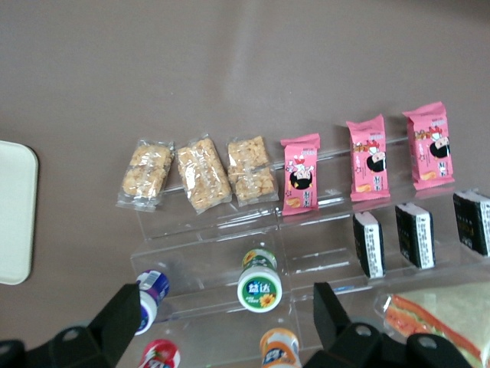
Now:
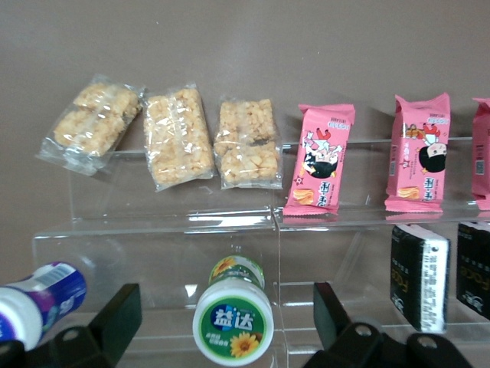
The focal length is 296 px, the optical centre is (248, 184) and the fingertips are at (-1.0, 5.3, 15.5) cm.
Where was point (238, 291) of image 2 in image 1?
[259, 273]
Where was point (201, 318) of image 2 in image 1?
[242, 290]
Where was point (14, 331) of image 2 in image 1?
[147, 311]
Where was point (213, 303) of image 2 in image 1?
[246, 281]
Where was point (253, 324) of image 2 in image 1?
[270, 289]
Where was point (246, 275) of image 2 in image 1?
[263, 262]
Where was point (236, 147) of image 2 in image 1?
[243, 176]
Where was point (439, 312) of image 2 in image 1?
[379, 265]
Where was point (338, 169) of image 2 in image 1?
[313, 181]
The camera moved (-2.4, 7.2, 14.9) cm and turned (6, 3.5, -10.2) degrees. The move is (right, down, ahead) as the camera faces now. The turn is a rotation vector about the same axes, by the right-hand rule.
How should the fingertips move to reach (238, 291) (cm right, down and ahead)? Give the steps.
Match in image 1: (259, 273)
Lens distortion: small, but the parallax is too slight for a reliable depth
Depth by eye ≈ 19.8 cm
Right of the camera = (x − centre x) × depth ÷ focal length = (238 − 248) × 19.8 ÷ 296 = -0.7 cm
Down from the camera = (y − centre y) × depth ÷ focal length = (291 − 184) × 19.8 ÷ 296 = 7.2 cm
Offset = (right, down, depth) − fingertips = (-0.7, 7.2, 19.8) − (-1.0, 5.3, 15.5) = (0.3, 1.9, 4.3) cm
Between the fingers? no
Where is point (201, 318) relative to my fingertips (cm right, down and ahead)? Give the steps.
Match in image 1: (242, 290)
Lens distortion: small
Corrected for the turn = (242, 290) rotated by (-6, -3.5, 10.2) degrees = (201, 322)
Shift in y = 322 − 318 = 4 px, too small to triangulate
Depth by eye ≈ 19.6 cm
Right of the camera = (x − centre x) × depth ÷ focal length = (201 − 248) × 19.6 ÷ 296 = -3.1 cm
Down from the camera = (y − centre y) × depth ÷ focal length = (318 − 184) × 19.6 ÷ 296 = 8.9 cm
Offset = (right, down, depth) − fingertips = (-3.1, 8.9, 19.6) − (-1.0, 5.3, 15.5) = (-2.1, 3.6, 4.1) cm
Between the fingers? no
